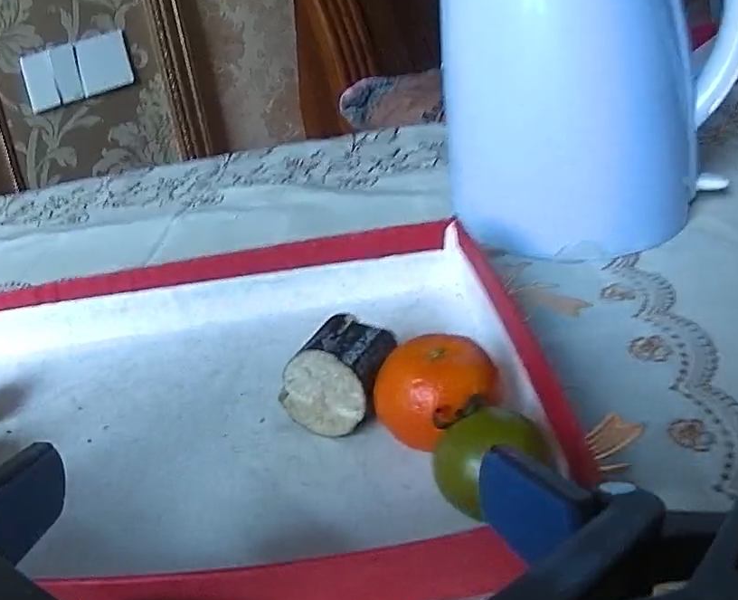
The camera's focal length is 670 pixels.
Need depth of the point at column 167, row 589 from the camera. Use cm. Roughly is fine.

15 cm

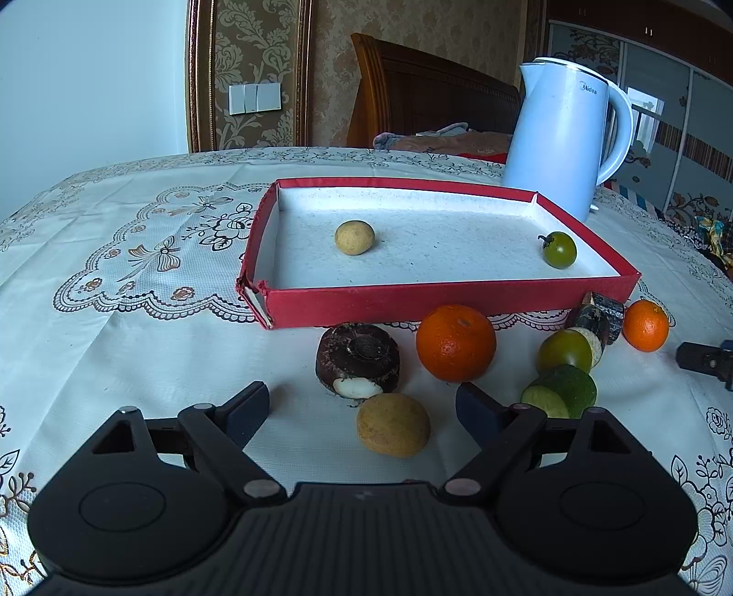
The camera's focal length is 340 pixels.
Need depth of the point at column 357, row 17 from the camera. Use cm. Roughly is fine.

96 cm

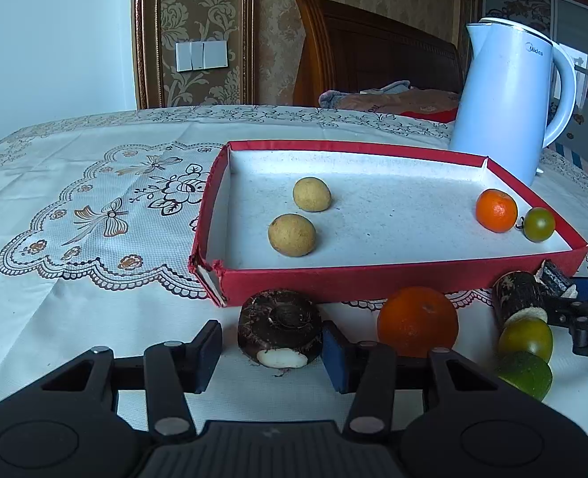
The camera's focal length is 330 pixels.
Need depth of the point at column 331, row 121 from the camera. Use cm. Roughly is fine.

54 cm

